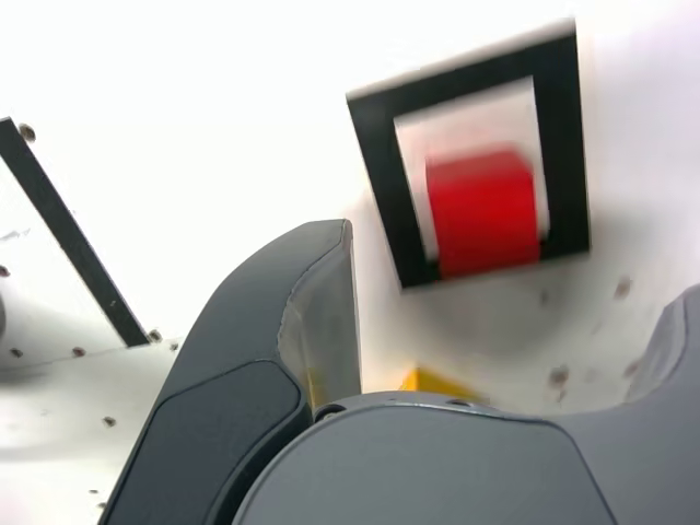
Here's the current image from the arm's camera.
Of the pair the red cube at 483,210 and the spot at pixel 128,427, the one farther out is the spot at pixel 128,427.
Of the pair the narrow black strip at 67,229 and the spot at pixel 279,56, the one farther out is the narrow black strip at 67,229.
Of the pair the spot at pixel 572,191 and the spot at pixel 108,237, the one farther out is the spot at pixel 108,237.
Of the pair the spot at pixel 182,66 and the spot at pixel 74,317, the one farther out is the spot at pixel 74,317.
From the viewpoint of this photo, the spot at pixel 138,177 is 8.9 inches away.
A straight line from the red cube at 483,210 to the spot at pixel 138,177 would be 7.0 inches long.
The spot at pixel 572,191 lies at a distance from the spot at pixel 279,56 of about 5.9 inches.
